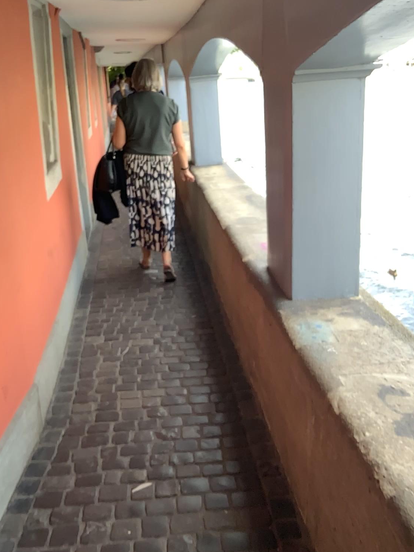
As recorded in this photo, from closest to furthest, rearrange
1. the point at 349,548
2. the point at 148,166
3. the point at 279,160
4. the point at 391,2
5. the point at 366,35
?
the point at 391,2 < the point at 349,548 < the point at 366,35 < the point at 279,160 < the point at 148,166

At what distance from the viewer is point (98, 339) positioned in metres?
3.53

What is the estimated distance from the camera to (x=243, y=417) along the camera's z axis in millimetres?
2677

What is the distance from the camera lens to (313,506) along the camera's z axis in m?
1.87

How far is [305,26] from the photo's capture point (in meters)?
1.85

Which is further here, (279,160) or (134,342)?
(134,342)

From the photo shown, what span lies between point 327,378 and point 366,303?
64 cm

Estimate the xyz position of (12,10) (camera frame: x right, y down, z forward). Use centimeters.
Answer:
(-84, -115, 259)

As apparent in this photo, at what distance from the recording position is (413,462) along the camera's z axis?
1.36 meters

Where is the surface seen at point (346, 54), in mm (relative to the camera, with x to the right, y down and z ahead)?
(441, -697, 1898)

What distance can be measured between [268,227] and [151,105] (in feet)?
7.90

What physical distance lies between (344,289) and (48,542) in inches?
56.0

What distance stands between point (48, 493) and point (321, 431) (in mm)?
1107

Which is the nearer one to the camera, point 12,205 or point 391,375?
point 391,375

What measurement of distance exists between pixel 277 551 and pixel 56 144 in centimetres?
287

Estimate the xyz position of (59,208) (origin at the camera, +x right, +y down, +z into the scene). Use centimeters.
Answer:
(-93, -43, 378)

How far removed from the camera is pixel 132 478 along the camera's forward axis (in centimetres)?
229

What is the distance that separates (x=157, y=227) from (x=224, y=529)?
2888mm

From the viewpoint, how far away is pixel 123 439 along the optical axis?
8.32 feet

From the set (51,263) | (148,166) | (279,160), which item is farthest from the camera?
(148,166)

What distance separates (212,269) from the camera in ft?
13.9

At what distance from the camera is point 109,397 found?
113 inches
